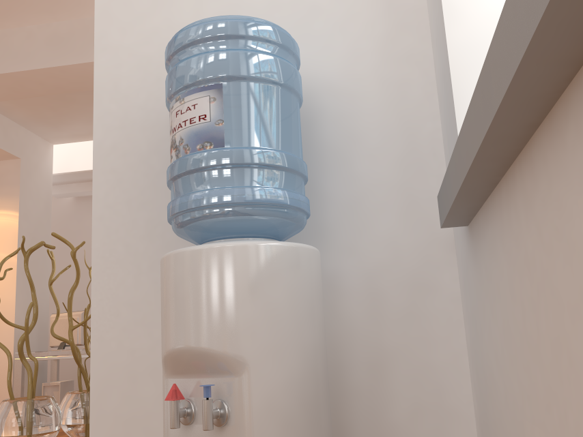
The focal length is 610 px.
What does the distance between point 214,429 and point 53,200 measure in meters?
8.45

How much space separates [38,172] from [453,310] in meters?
6.82

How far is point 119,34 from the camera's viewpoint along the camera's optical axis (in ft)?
6.78

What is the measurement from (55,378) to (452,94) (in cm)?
682

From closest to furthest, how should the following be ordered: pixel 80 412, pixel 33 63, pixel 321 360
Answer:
pixel 321 360
pixel 80 412
pixel 33 63

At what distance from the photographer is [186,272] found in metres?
1.40

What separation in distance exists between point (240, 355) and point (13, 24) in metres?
4.68

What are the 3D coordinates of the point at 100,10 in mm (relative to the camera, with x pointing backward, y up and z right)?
(-2095, 722, -661)

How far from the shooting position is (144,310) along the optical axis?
73.2 inches

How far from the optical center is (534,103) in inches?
27.9

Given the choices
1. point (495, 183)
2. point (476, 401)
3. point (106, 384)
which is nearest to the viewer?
point (495, 183)

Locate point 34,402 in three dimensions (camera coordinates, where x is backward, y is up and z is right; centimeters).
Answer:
(-186, -57, -79)

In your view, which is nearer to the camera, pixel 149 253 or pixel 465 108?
pixel 465 108

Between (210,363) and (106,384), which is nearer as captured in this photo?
(210,363)

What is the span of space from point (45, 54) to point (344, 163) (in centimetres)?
397

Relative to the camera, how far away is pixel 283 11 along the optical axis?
1.99 meters

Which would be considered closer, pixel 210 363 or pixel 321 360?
pixel 210 363

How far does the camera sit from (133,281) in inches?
74.1

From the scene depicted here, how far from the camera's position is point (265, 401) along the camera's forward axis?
132 cm

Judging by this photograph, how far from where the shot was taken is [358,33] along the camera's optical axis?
6.34ft

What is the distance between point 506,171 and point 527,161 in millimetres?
135

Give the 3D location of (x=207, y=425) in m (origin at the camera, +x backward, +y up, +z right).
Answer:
(-1.31, -0.45, -0.18)

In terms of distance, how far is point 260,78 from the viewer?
1506 mm
